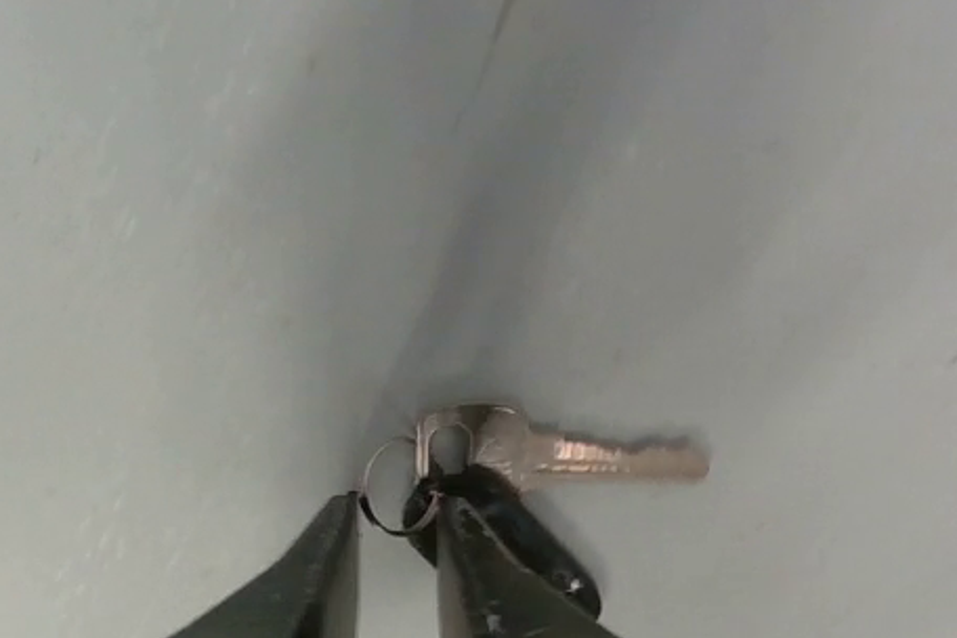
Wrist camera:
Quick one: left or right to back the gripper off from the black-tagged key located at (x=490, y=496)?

left

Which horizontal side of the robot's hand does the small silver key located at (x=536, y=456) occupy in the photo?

right

